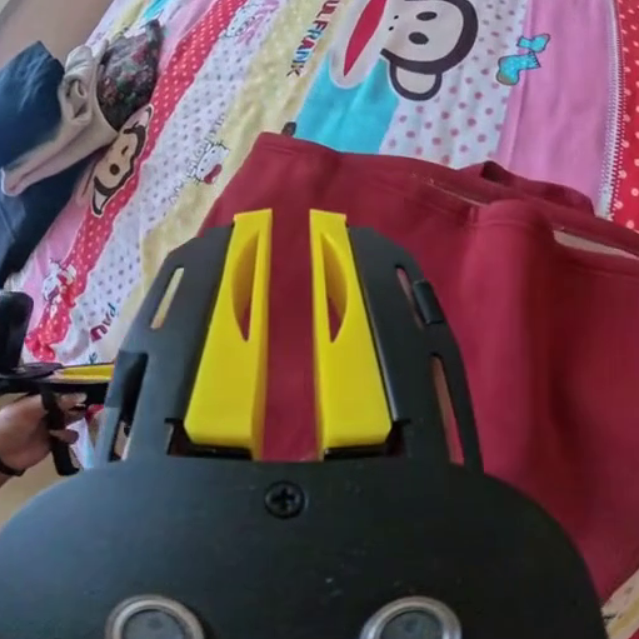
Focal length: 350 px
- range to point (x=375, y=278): 9 cm
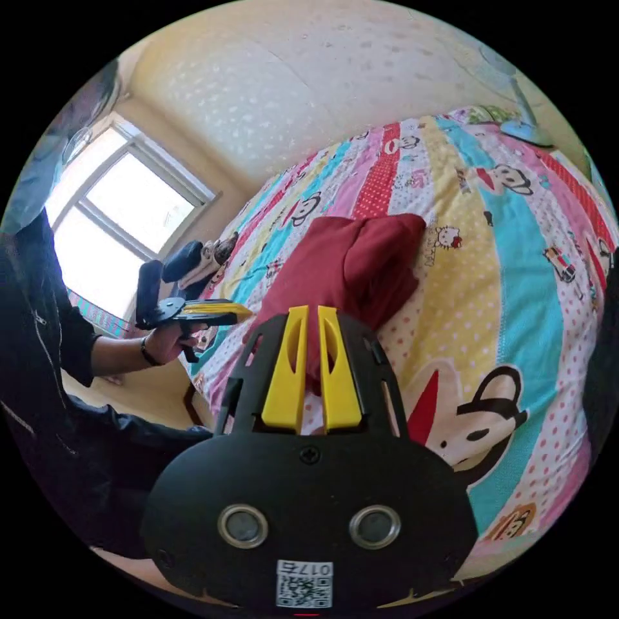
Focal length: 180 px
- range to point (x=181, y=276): 75 cm
